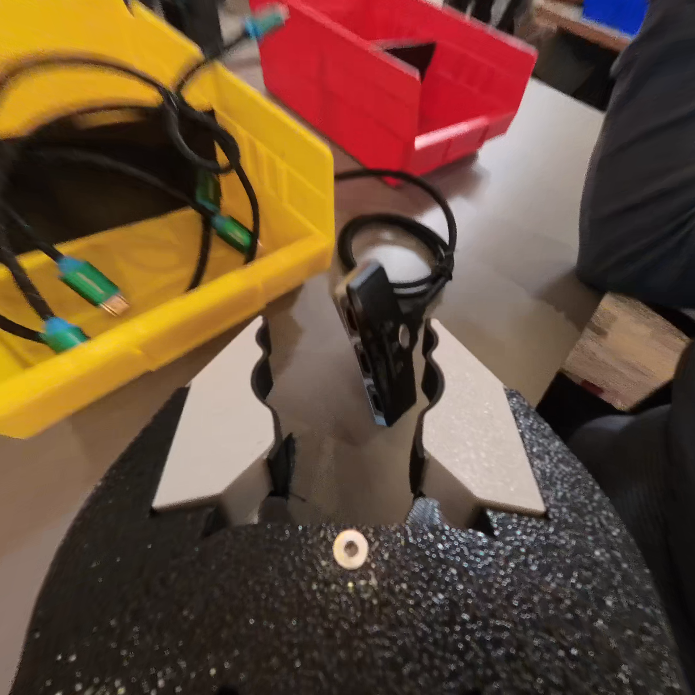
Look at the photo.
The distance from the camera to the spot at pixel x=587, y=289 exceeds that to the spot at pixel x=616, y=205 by five centimetres.
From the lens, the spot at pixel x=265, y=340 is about twelve centimetres away.
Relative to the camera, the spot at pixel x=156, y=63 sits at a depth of twenty-five centimetres.
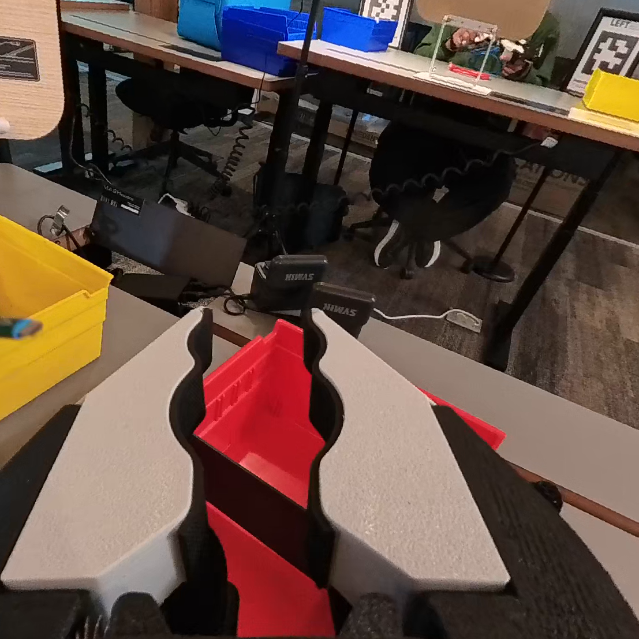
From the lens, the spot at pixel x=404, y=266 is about two hundred thirty-nine centimetres away.
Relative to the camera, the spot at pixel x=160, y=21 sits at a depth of two hundred thirty-nine centimetres.
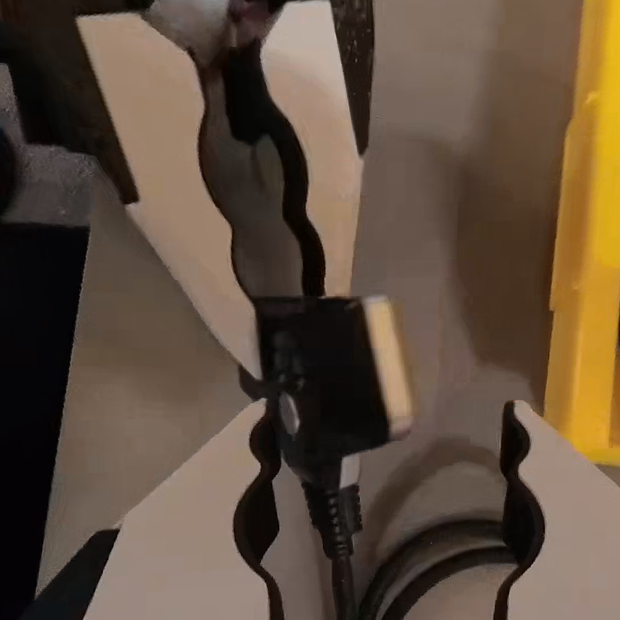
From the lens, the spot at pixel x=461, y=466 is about twenty-three centimetres away.
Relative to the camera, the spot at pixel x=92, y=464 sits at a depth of twenty-three centimetres.
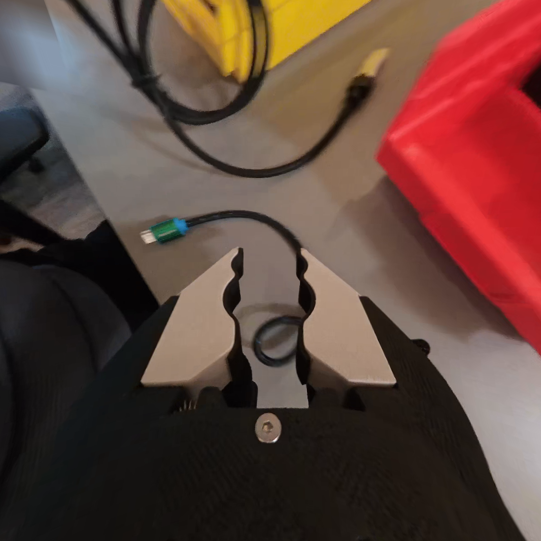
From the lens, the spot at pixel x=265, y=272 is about twenty-one centimetres away.
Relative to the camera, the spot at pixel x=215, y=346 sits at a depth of seven centimetres.
